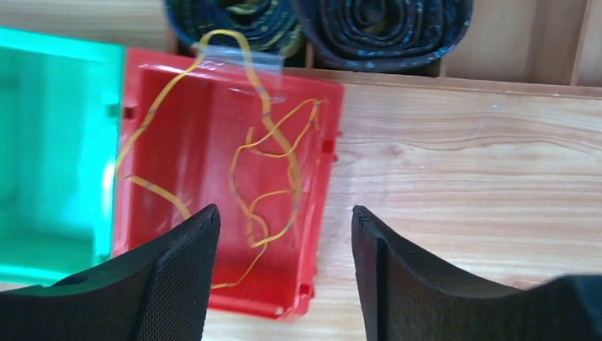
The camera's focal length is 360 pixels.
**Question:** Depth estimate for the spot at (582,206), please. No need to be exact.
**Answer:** 29 centimeters

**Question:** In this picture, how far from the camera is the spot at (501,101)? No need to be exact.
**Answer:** 27 centimeters

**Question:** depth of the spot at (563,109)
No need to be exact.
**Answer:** 28 centimeters

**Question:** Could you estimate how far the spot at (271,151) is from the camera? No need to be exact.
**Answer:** 28 centimeters

